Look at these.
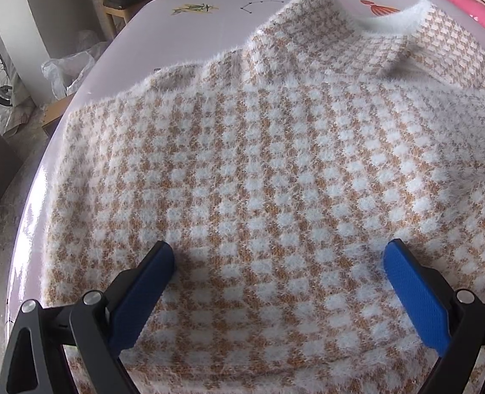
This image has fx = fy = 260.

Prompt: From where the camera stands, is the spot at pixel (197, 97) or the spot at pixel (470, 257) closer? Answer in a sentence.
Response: Pretty sure it's the spot at pixel (470, 257).

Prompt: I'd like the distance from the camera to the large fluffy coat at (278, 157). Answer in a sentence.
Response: The large fluffy coat at (278, 157) sits about 5.2 inches away.

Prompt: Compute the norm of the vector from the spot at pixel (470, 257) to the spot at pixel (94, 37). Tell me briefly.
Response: Best guess: 64.4 inches.

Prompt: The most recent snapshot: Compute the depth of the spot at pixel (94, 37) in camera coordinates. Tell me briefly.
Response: Somewhere near 42.5 inches.

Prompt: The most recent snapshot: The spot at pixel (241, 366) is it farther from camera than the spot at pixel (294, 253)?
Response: no

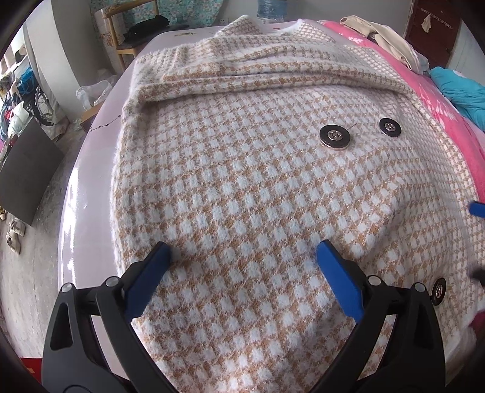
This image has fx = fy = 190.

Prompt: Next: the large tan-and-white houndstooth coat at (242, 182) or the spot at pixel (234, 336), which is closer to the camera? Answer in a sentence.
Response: That's the spot at pixel (234, 336).

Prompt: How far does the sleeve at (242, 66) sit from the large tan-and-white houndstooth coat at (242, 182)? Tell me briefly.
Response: Looks like 5.4 inches.

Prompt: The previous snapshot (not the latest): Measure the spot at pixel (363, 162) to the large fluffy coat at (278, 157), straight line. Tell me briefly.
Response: Roughly 1.7 inches.

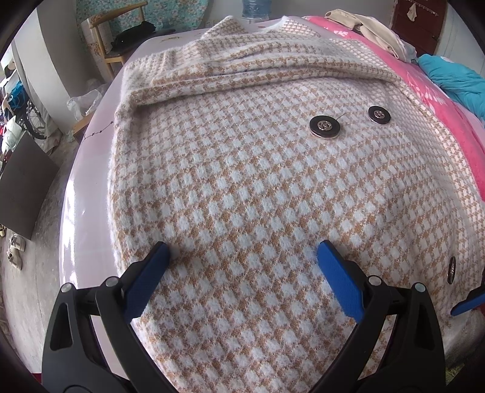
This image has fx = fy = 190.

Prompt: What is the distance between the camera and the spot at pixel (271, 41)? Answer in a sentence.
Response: I'd estimate 7.5 inches.

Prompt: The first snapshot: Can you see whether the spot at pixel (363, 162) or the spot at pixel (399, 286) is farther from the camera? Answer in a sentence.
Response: The spot at pixel (363, 162) is the farther one.

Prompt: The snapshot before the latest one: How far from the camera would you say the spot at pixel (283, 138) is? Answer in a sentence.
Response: Its depth is about 5.6 inches.

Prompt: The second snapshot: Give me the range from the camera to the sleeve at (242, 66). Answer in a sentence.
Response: The depth is 6.6 inches.

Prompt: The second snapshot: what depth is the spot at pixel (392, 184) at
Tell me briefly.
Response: Somewhere near 4.5 inches.

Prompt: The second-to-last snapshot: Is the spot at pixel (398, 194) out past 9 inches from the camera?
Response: no

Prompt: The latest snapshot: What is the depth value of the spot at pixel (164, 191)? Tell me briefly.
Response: Around 4.7 inches.

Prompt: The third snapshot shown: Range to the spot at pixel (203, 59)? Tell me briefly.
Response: 7.2 inches from the camera.

